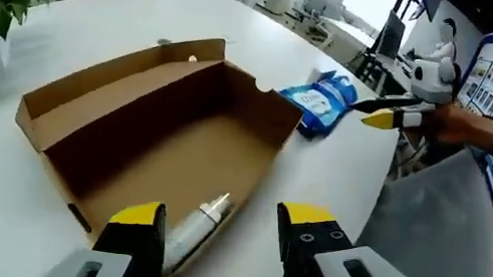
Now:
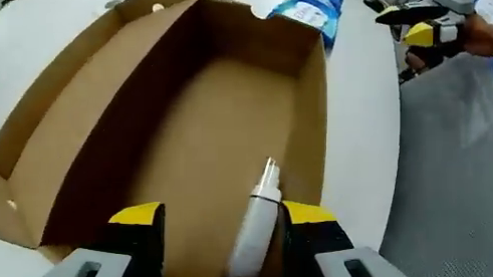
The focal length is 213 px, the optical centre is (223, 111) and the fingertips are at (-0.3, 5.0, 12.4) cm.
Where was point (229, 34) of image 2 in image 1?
[236, 98]
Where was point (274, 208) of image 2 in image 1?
[211, 226]
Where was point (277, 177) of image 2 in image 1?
[225, 207]
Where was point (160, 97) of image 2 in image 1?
[164, 123]
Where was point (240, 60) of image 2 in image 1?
[238, 122]
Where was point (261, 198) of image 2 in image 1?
[207, 216]
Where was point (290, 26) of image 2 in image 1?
[281, 103]
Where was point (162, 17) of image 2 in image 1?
[188, 67]
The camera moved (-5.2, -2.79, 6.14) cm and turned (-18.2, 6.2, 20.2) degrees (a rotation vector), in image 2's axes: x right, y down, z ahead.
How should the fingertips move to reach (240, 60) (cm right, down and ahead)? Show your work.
In image 1: (238, 122)
Lens distortion: small
Without the rotation = (238, 122) rotated by (18.2, -6.2, -20.2) degrees = (206, 52)
Parallax in x = 206 - 240 = -34 px
Pixels from centre = 206 - 223 = -17 px
Depth = (focal length · move right - pixels from centre · move ahead) / parallax = (213 · (-5.2) - (-17) · 6.14) / (-34) = (-1107.6 - (-104.38)) / (-34) = -1003.22 / (-34) = 29.5 cm
Right of the camera ≈ 2.4 cm
Down from the camera ≈ -7.3 cm
From the fingertips = (right, down, depth) - fingertips = (2.4, -7.3, 29.5) - (-0.3, 5.0, 12.4) = (2.7, -12.3, 17.1) cm
If I closed now, would that point be between the fingertips? no
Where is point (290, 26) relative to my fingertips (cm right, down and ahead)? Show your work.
In image 1: (281, 103)
Lens distortion: too large to triangulate
Estimated depth ≈ 22.8 cm
Right of the camera ≈ 7.9 cm
Down from the camera ≈ -10.0 cm
From the fingertips = (right, down, depth) - fingertips = (7.9, -10.0, 22.8) - (-0.3, 5.0, 12.4) = (8.2, -15.0, 10.4) cm
If I closed now, would that point be between the fingertips? no
